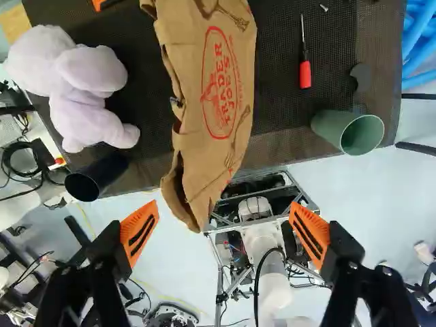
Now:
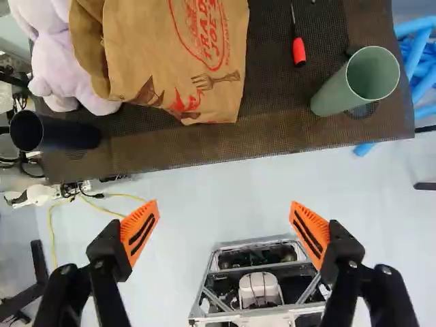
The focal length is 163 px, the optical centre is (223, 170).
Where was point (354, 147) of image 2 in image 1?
hidden
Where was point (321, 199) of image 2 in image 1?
[312, 161]
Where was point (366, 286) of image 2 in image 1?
on the gripper
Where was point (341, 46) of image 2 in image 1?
[346, 63]
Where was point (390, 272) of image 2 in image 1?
on the gripper
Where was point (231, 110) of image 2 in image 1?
[244, 145]
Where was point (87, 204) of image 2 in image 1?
hidden
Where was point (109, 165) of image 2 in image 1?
[140, 180]
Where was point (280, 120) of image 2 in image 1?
[284, 137]
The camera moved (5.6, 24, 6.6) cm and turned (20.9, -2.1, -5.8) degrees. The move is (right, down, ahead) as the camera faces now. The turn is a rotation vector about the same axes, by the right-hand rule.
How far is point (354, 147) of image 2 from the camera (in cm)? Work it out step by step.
Same point in image 1: hidden, so can't triangulate
Estimated depth ≈ 101.9 cm
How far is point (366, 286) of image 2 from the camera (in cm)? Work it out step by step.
Same point in image 1: it moves with the camera, so can't triangulate
Estimated depth ≈ 10.2 cm
